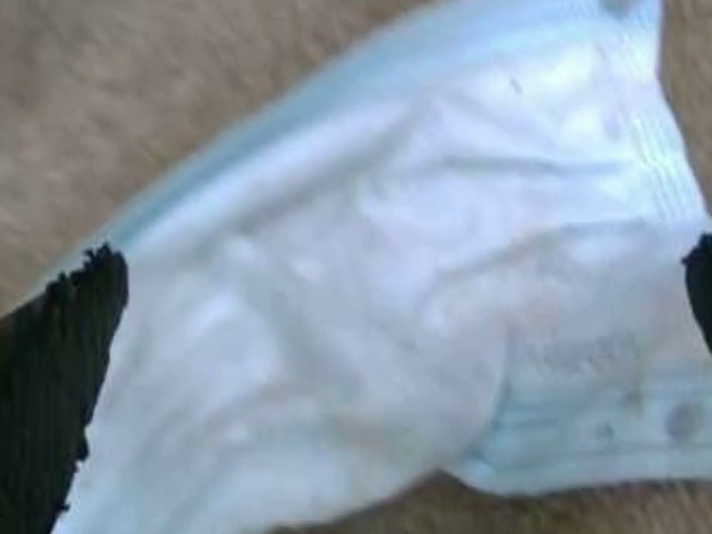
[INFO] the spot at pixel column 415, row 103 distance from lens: 14.5 centimeters.
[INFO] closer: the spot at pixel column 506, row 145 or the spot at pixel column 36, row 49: The spot at pixel column 506, row 145.
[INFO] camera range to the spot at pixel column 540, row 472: 14.9 centimeters.
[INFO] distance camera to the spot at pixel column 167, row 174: 16.6 centimeters.
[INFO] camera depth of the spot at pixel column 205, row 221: 14.5 centimeters.
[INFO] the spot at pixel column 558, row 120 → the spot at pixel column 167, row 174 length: 9.0 centimeters.
